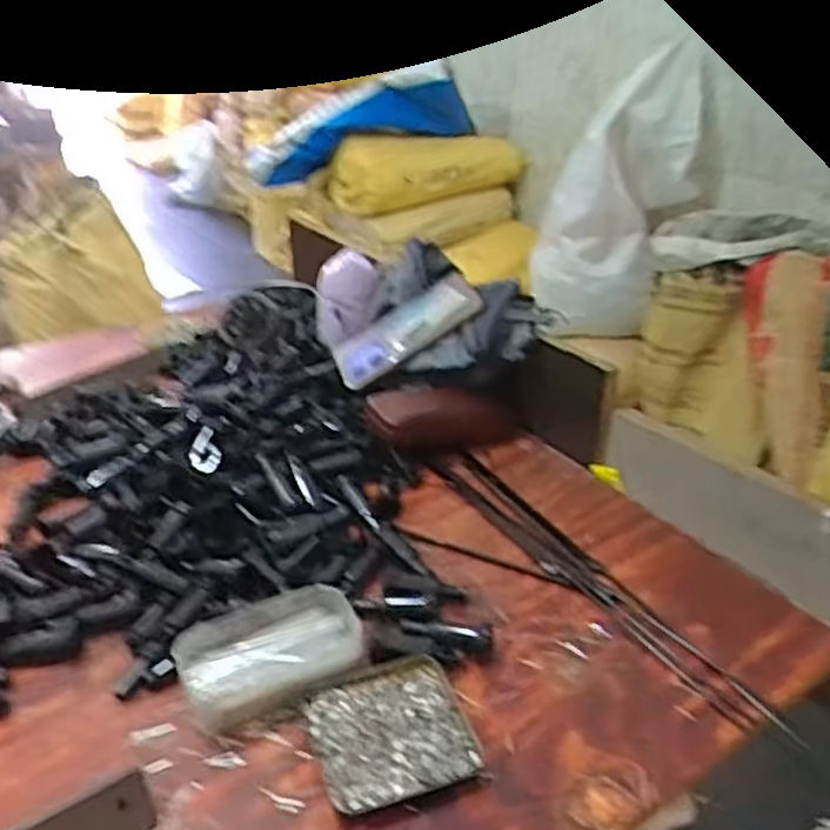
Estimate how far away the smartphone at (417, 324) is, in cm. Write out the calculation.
Edges: (340, 377), (475, 288)
Physical size across the view ≈ 17.1 cm
Size in the image = √((475 − 340)² + (377 − 288)²) = 162 px
Focal length ≈ 780 px
Distance = focal length × physical size / size in the image = 780 × 17.1 / 162 = 82.3 cm
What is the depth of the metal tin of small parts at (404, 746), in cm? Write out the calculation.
Edges: (316, 760), (463, 710)
Physical size across the view ≈ 10.0 cm
Size in the image = √((463 − 316)² + (760 − 710)²) = 155 px
Distance = focal length × physical size / size in the image = 780 × 10.0 / 155 = 50.3 cm
